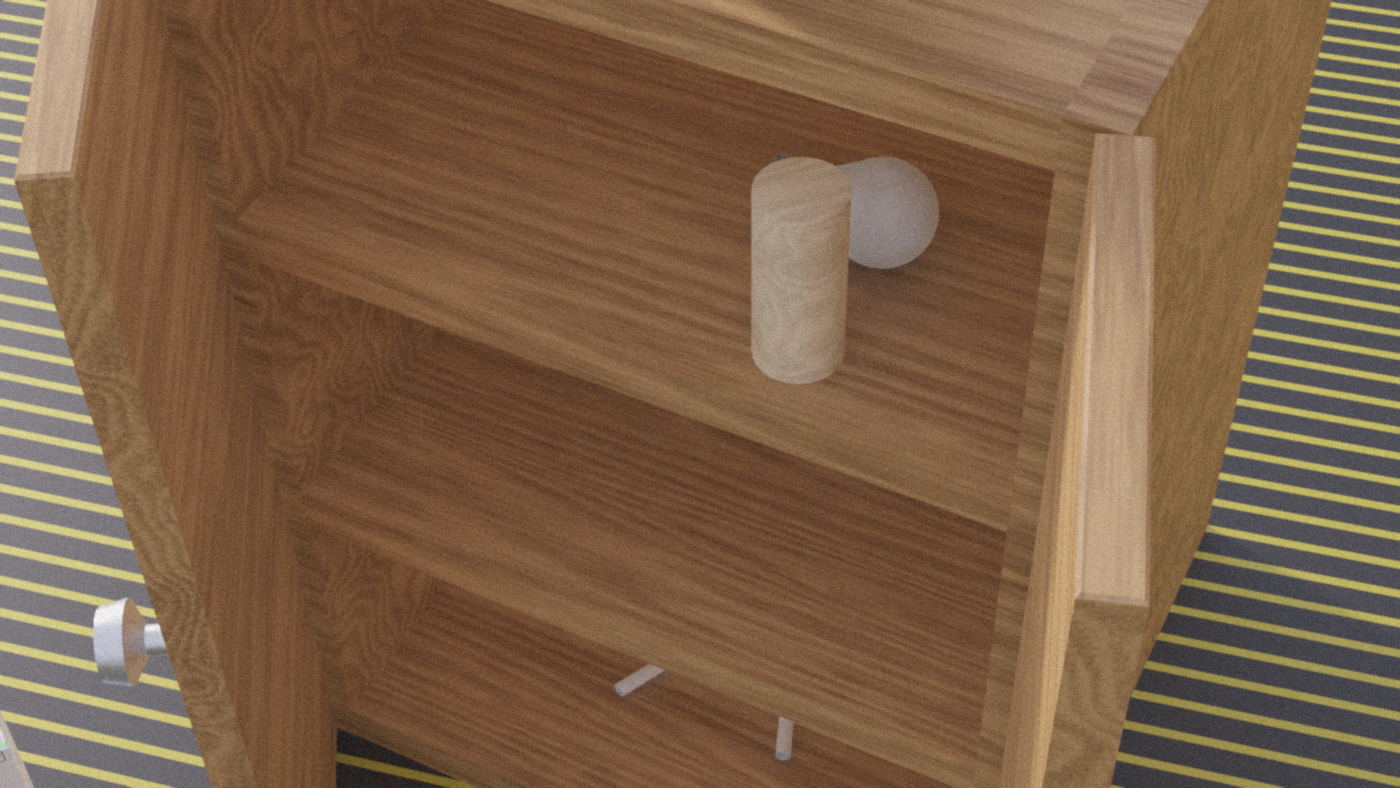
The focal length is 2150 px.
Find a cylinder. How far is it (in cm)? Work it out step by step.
Position in the image: (799, 268)
Endpoints: (802, 157), (802, 383)
Apparent size = 383 - 157 = 226 px
Physical size ≈ 6.9 cm
Depth = focal length × physical size / apparent size = 2150 × 6.9 / 226 = 65.6 cm
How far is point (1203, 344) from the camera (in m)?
0.749
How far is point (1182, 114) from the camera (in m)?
0.556
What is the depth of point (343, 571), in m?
0.843
